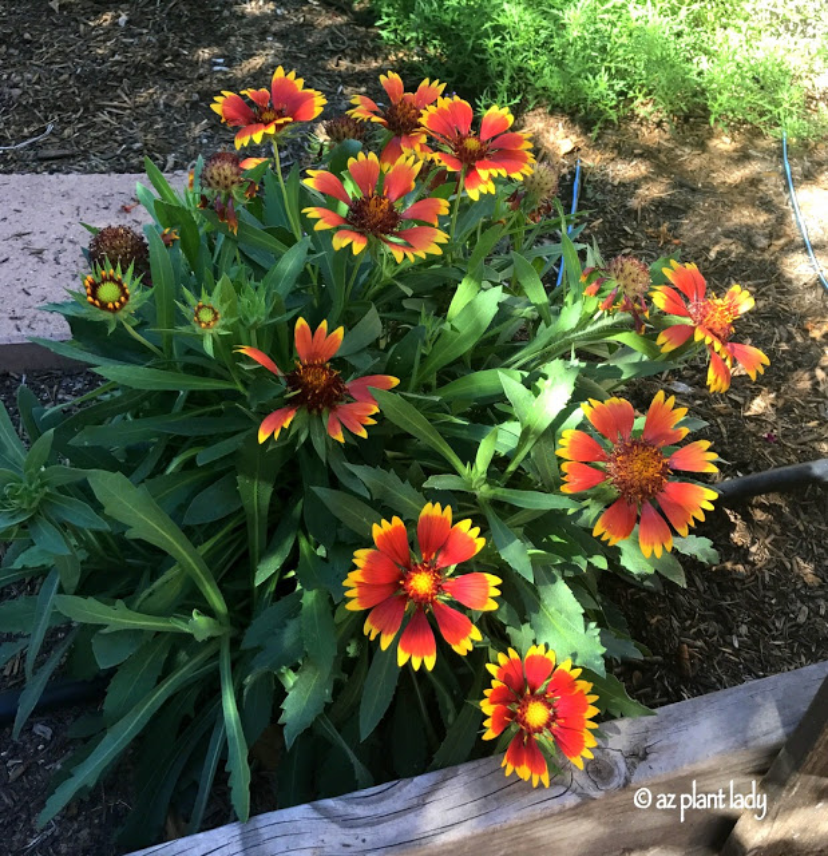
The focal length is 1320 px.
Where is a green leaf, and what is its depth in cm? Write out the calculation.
Pixel: (234, 740)
Opposite edges: (222, 639), (244, 821)
Apparent size = sqrt((244 - 222)^2 + (821 - 639)^2) = 183 px
Physical size: about 8.8 cm
Distance = focal length * physical size / apparent size = 1320 * 8.8 / 183 = 63.5 cm
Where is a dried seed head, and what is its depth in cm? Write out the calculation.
Pixel: (121, 249)
Opposite edges: (90, 241), (149, 257)
Apparent size = sqrt((149 - 90)^2 + (257 - 241)^2) = 61 px
Physical size: about 3.4 cm
Distance = focal length * physical size / apparent size = 1320 * 3.4 / 61 = 73.6 cm
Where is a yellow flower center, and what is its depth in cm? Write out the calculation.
Pixel: (637, 470)
Opposite edges: (622, 440), (652, 498)
Apparent size = sqrt((652 - 622)^2 + (498 - 440)^2) = 65 px
Physical size: about 2.9 cm
Distance = focal length * physical size / apparent size = 1320 * 2.9 / 65 = 58.9 cm
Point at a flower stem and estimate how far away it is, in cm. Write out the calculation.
Pixel: (285, 194)
Opposite edges: (273, 141), (297, 240)
Apparent size = sqrt((297 - 273)^2 + (240 - 141)^2) = 102 px
Physical size: about 5.6 cm
Distance = focal length * physical size / apparent size = 1320 * 5.6 / 102 = 72.5 cm
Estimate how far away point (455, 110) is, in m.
0.695
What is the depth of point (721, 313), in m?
0.660
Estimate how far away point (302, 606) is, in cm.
66.1
